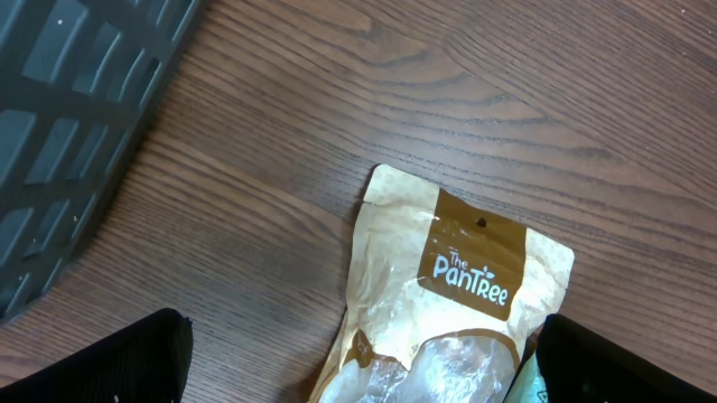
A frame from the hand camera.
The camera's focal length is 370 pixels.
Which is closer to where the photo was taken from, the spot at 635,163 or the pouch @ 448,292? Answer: the pouch @ 448,292
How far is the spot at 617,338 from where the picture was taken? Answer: 263 mm
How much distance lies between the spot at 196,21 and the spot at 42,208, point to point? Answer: 130 mm
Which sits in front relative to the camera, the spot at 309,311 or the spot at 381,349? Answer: the spot at 381,349
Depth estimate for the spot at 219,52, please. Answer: 221 mm
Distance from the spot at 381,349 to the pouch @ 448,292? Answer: 51 mm
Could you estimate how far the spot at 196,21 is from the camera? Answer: 212 mm
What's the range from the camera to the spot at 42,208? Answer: 153 mm
